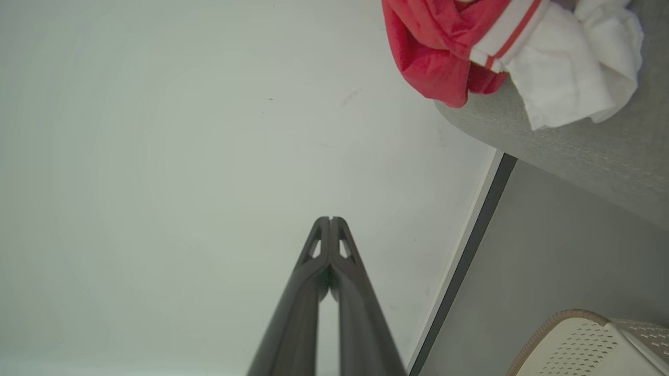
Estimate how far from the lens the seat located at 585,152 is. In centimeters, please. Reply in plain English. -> Approximately 15.9 cm.
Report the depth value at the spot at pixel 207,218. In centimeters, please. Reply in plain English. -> About 63.1 cm from the camera.
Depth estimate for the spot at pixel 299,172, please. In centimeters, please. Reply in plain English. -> I'd say 60.1 cm.
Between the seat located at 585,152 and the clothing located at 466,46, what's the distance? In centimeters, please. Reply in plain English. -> I get 10.7 cm.
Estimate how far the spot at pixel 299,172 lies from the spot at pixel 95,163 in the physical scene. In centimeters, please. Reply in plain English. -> My estimate is 44.9 cm.
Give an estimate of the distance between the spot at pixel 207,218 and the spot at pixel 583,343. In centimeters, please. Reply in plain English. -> Best guess: 74.1 cm.
